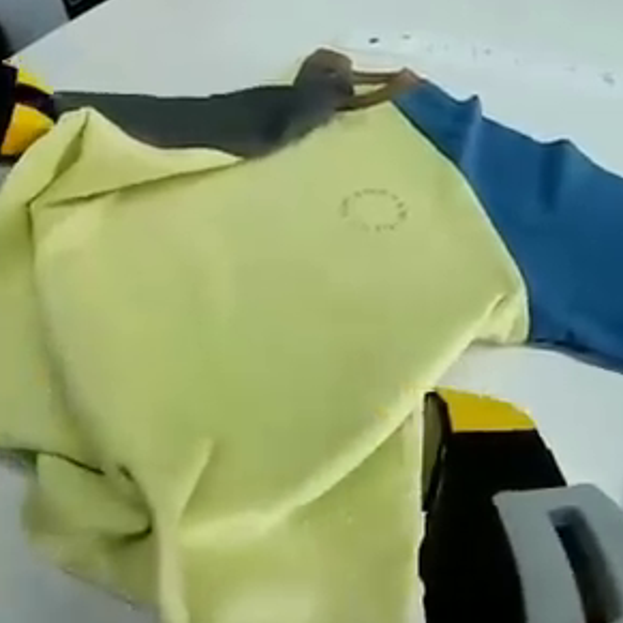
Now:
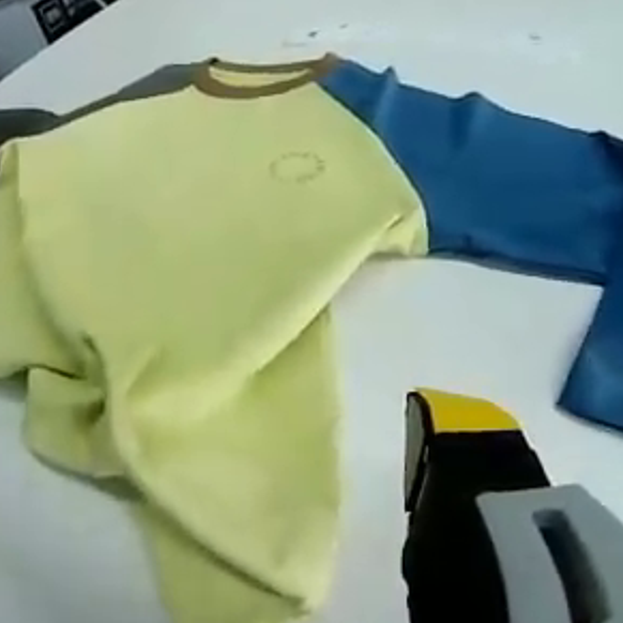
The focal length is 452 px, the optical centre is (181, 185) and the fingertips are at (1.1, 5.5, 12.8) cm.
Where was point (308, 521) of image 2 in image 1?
out of view
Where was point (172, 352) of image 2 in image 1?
[230, 450]
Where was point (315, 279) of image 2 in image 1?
[408, 368]
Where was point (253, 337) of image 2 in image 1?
[331, 440]
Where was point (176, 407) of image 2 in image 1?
[231, 527]
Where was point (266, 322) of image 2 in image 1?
[346, 420]
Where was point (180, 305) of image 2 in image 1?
[235, 380]
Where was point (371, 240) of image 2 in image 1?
[473, 326]
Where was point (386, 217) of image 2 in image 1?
[488, 296]
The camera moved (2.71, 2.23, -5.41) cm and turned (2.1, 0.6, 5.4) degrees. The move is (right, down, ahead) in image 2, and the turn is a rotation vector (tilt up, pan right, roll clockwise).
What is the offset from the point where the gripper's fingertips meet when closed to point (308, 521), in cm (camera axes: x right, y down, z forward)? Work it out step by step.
Match in image 1: out of view, so can't triangulate
Depth ~ 11.9 cm
Right of the camera ~ 4.4 cm
Down from the camera ~ 11.5 cm
Offset = (right, down, depth) - fingertips = (4.4, 11.5, 11.9) - (1.1, 5.5, 12.8) = (3.3, 6.0, -0.9) cm
Is that point where the fingertips would close? no
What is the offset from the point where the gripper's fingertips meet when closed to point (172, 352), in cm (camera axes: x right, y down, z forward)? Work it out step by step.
Match in image 1: (230, 450)
Lens distortion: too large to triangulate
Depth ~ 18.7 cm
Right of the camera ~ -0.4 cm
Down from the camera ~ 7.2 cm
Offset = (right, down, depth) - fingertips = (-0.4, 7.2, 18.7) - (1.1, 5.5, 12.8) = (-1.5, 1.7, 5.9) cm
Is that point where the fingertips would close? no
